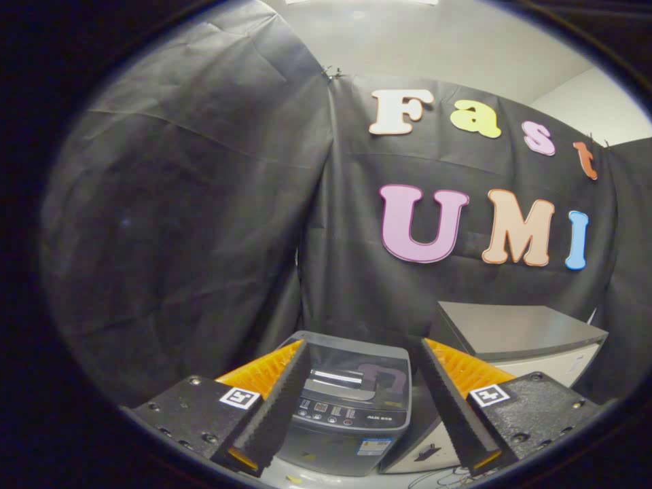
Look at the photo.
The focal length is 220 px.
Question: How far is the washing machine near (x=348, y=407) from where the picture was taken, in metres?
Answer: 0.339m

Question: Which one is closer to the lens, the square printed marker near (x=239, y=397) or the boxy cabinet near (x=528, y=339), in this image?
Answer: The square printed marker

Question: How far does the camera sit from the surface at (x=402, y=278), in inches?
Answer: 28.7in

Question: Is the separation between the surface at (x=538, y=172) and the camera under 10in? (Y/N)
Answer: N

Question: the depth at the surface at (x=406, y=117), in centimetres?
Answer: 69.7cm

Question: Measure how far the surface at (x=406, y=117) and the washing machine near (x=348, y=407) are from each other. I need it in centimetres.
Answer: 106.1cm

